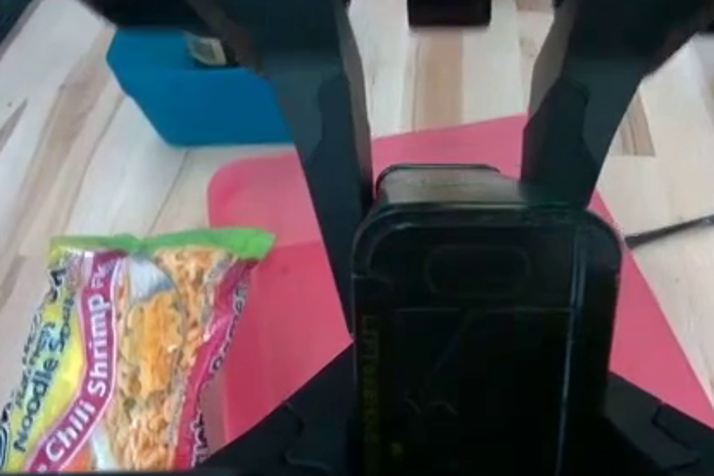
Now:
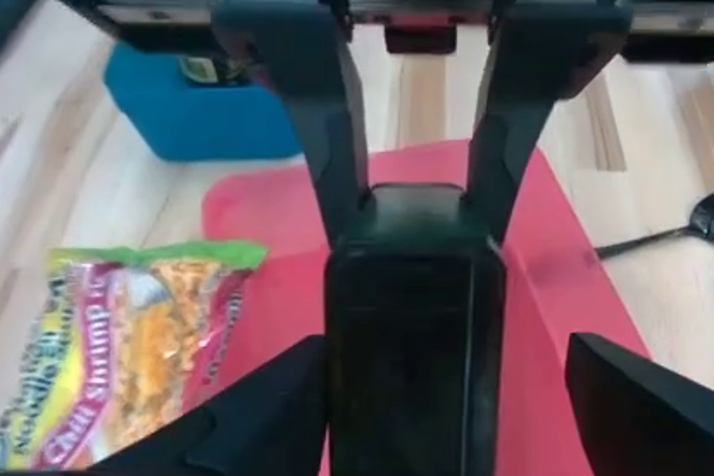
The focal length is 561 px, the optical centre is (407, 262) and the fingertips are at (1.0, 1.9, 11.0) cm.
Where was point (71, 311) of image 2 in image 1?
[72, 301]
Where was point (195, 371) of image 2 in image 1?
[199, 365]
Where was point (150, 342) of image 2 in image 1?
[152, 334]
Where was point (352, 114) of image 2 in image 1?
[349, 81]
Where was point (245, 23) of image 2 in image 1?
out of view
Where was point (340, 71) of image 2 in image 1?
[334, 29]
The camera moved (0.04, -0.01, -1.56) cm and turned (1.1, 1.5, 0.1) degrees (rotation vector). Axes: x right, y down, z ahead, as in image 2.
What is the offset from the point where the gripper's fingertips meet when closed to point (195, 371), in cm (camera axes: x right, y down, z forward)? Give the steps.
Match in image 1: (199, 365)
Lens distortion: small
With the camera's turn undone = (199, 365) rotated by (-1.1, -1.5, -0.1) degrees = (181, 378)
Disparity in x = 181 - 195 = -14 px
Pixels from centre = 181 - 407 = -226 px
Depth = (focal length * move right - pixels from centre * move ahead) / disparity = (561 * 0.04 - (-226) * (-1.56)) / (-14) = (22.44 - 352.56) / (-14) = -330.12 / (-14) = 23.6 cm
Right of the camera = (x - centre x) * depth / focal length = (195 - 407) * 23.6 / 561 = -8.9 cm
Down from the camera = (y - centre y) * depth / focal length = (371 - 262) * 23.6 / 561 = 4.6 cm
From the fingertips = (right, down, depth) - fingertips = (-8.9, 4.6, 23.6) - (1.0, 1.9, 11.0) = (-9.9, 2.7, 12.6) cm
Is that point where the fingertips would close? no
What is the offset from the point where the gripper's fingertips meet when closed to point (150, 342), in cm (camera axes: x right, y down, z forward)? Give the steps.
Match in image 1: (152, 334)
Lens distortion: small
With the camera's turn undone = (152, 334) rotated by (-1.1, -1.5, -0.1) degrees = (133, 346)
Disparity in x = 133 - 150 = -17 px
Pixels from centre = 133 - 407 = -274 px
Depth = (focal length * move right - pixels from centre * move ahead) / disparity = (561 * 0.04 - (-274) * (-1.56)) / (-17) = (22.44 - 427.44) / (-17) = -405 / (-17) = 23.8 cm
Right of the camera = (x - centre x) * depth / focal length = (150 - 407) * 23.8 / 561 = -10.9 cm
Down from the camera = (y - centre y) * depth / focal length = (342 - 262) * 23.8 / 561 = 3.4 cm
From the fingertips = (right, down, depth) - fingertips = (-10.9, 3.4, 23.8) - (1.0, 1.9, 11.0) = (-11.9, 1.5, 12.8) cm
Is that point where the fingertips would close? no
